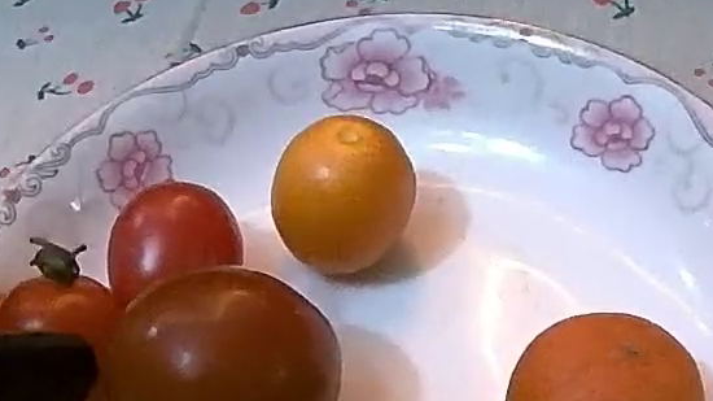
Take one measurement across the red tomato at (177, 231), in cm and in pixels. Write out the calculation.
Physical span ~ 2.8 cm
Edge pixels: (107, 256), (231, 212)
Span in pixels = sqrt((231 - 107)**2 + (256 - 212)**2) = 132 px
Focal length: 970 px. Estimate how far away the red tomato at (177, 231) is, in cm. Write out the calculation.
Distance = focal length * physical span / span in pixels = 970 * 2.8 / 132 = 20.6 cm
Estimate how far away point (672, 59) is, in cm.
26.1
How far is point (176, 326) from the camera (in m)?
0.161
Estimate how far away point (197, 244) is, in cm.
19.0
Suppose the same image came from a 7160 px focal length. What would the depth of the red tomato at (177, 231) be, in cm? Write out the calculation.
Distance = focal length * physical span / span in pixels = 7160 * 2.8 / 132 = 151.9 cm
